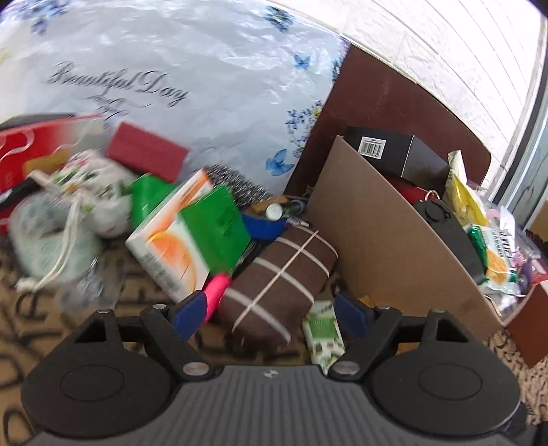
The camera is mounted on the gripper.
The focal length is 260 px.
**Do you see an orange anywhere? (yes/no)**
no

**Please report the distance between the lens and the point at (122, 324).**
8.3 centimetres

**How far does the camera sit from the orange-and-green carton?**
18.6 centimetres

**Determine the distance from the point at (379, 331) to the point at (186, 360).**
6.1 centimetres

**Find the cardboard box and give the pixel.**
(393, 241)

